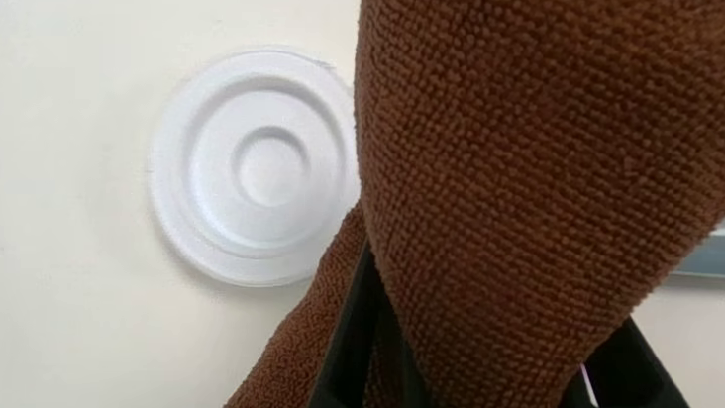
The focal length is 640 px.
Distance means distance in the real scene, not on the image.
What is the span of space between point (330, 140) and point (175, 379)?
14.8cm

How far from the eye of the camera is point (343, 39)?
1.062 ft

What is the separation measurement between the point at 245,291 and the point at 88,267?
9.0cm

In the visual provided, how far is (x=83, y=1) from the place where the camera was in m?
0.365

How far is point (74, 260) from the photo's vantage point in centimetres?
35.0

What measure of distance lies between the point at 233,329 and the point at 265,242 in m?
0.057

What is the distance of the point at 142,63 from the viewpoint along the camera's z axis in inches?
13.85

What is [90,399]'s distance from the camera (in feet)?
1.114

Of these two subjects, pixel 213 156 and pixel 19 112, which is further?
pixel 19 112

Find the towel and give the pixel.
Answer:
(574, 126)

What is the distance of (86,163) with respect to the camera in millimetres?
354

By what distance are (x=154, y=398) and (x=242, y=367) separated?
5.1 centimetres

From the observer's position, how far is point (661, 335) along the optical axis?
271 mm

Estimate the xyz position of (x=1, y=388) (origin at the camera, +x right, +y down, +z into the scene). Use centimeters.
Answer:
(-19.4, 10.0, 35.4)

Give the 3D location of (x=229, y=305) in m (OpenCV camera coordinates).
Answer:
(-0.066, 0.051, 0.325)

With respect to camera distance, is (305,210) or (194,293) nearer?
(305,210)

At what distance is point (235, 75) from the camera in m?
0.297

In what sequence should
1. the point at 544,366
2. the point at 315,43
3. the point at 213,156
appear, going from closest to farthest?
the point at 544,366 < the point at 213,156 < the point at 315,43
